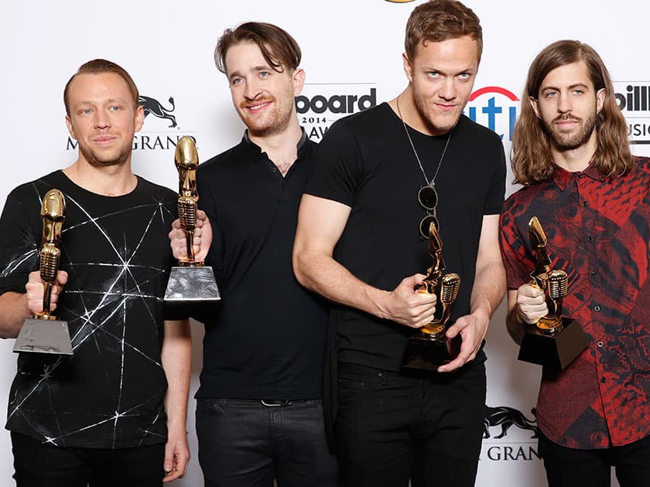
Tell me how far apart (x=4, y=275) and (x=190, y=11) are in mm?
1521

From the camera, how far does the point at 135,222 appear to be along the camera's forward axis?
2.15 meters

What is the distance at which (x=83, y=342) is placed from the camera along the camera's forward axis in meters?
2.07

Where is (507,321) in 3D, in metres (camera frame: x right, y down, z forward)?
(0.54, 0.23, 2.29)

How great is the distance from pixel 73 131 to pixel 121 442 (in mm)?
869

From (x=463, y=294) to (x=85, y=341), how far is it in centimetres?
100

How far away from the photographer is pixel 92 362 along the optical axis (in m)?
2.07

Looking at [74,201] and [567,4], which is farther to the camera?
[567,4]

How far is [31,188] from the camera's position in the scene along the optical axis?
2.13 m

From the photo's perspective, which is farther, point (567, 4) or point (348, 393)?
point (567, 4)

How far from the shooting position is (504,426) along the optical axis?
3.19 metres

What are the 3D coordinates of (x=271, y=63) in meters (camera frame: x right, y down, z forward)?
(-0.16, -0.53, 2.29)

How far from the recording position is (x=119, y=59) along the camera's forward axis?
316 cm

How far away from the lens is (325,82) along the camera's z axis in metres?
3.14

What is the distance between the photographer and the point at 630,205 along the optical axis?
214cm

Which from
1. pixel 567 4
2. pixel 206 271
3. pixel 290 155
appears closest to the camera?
pixel 206 271

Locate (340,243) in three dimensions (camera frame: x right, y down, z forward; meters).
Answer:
(0.04, 0.00, 2.07)

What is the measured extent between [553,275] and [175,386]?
3.63 ft

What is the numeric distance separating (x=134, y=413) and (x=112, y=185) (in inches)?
24.5

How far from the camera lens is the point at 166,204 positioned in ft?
7.35

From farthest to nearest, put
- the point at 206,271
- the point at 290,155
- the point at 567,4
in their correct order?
the point at 567,4
the point at 290,155
the point at 206,271

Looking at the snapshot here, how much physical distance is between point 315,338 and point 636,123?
68.4 inches
